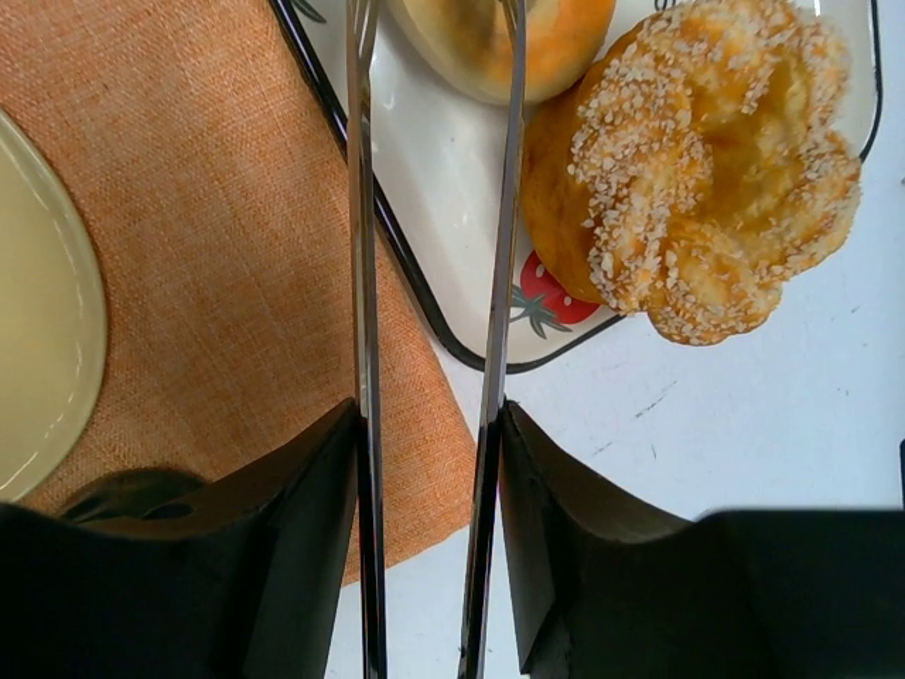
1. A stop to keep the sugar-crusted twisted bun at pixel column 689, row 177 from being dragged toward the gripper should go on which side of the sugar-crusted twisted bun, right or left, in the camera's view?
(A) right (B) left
(B)
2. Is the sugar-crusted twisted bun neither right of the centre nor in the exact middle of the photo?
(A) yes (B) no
(B)
